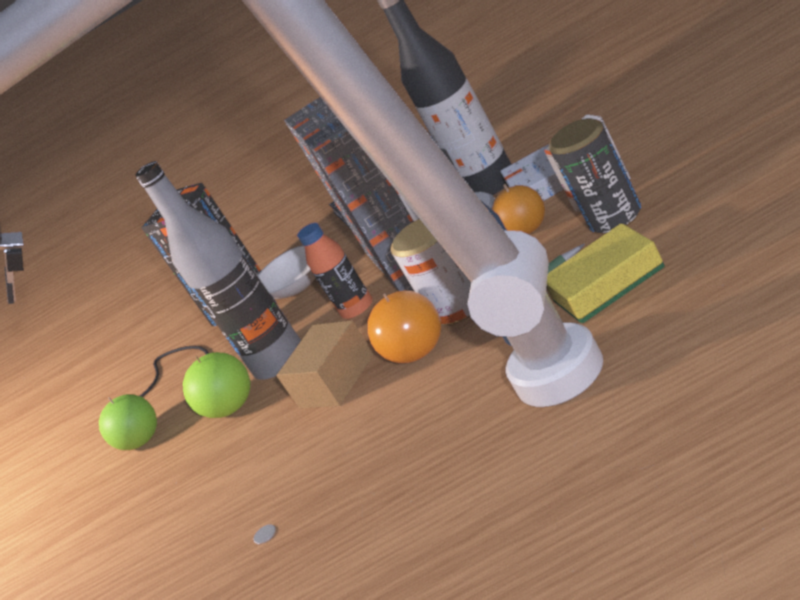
Please give distance of the bottle at [334, 272] from the box at [325, 365]. In meters, please.
About 0.17 metres.
Where along the depth axis is the box at [325, 365], counting from the camera (meters)?
About 1.43 metres.
Where along the depth axis is the spot at pixel [213, 283], counting from the camera (meters)?
About 1.51 metres.
At what distance from the camera does the spot at pixel [239, 206] appear (meters)?
About 2.10 metres.
